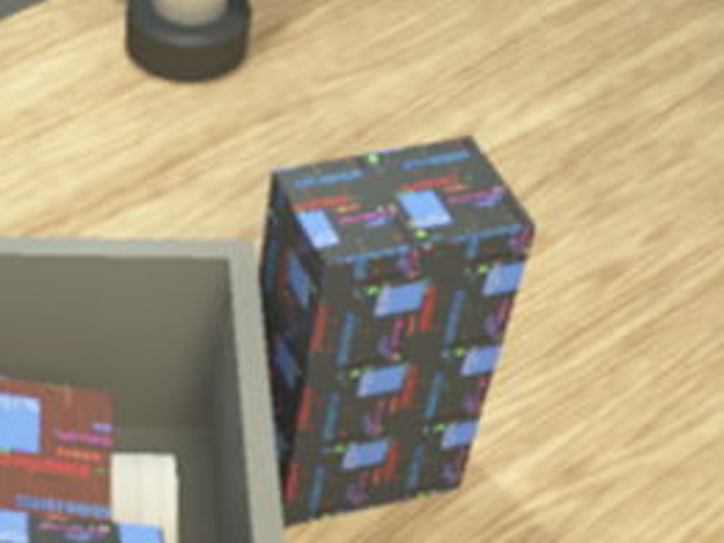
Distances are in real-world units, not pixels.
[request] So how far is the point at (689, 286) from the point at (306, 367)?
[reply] ~12.6 inches
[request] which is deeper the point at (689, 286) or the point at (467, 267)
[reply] the point at (689, 286)
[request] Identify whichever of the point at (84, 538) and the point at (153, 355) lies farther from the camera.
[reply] the point at (153, 355)
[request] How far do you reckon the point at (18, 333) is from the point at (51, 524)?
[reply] ~6.8 inches
